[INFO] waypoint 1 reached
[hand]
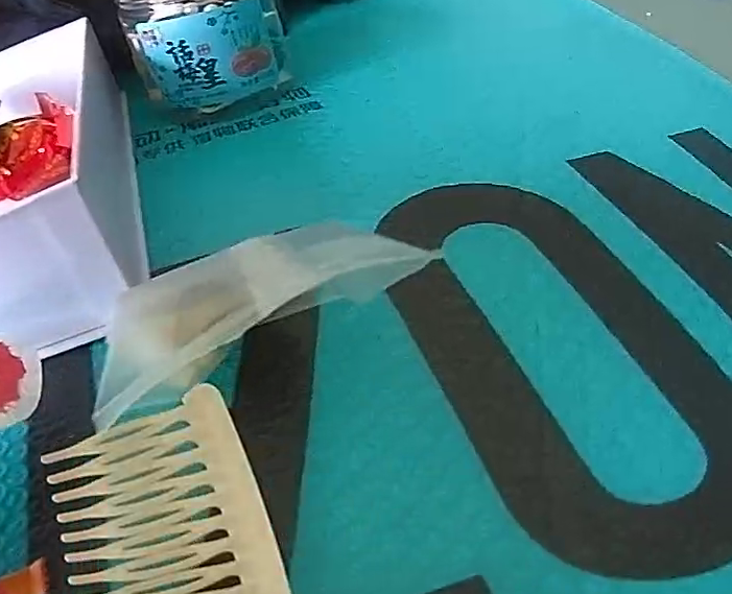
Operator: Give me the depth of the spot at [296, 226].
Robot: 24.7 centimetres
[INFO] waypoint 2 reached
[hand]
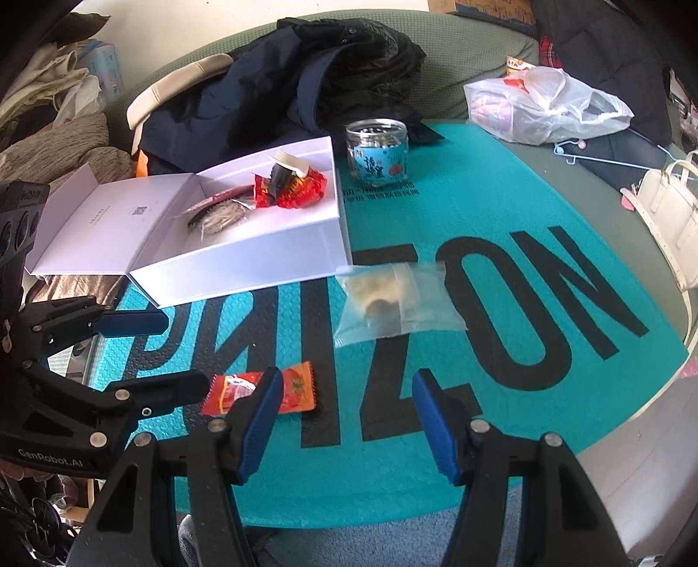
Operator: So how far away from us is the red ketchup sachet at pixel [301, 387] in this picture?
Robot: 17.5 centimetres
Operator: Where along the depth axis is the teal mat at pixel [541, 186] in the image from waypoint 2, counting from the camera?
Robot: 30.2 centimetres
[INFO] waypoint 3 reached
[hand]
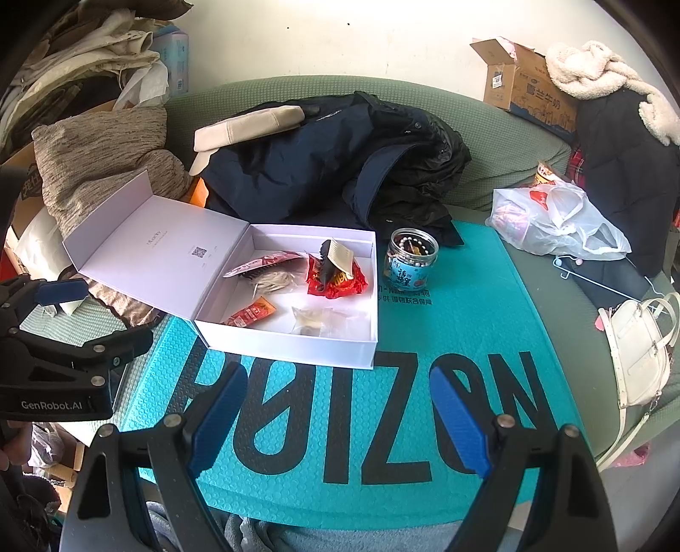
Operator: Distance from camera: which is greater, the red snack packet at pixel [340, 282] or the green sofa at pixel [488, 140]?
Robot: the green sofa
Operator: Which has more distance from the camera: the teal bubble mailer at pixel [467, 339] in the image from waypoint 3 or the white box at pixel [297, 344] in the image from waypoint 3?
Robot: the teal bubble mailer
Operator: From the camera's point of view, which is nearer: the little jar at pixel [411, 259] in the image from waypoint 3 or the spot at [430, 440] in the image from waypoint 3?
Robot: the spot at [430, 440] in the image from waypoint 3
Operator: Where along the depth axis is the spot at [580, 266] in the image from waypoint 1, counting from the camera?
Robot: 21.5 centimetres
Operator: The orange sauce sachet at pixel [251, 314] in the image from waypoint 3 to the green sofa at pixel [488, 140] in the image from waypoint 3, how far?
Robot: 74.9 centimetres
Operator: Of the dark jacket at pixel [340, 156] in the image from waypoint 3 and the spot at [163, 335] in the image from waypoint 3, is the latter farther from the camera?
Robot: no
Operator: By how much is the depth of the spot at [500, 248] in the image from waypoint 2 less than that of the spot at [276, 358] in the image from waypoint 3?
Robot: 8.2 centimetres
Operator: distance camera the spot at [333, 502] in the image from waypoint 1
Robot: 15.4 centimetres
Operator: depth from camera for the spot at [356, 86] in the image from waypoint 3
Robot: 51.3 centimetres
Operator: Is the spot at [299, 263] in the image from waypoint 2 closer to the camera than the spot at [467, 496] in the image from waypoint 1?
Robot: no
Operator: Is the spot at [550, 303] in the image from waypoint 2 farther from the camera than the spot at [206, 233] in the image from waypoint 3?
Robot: no
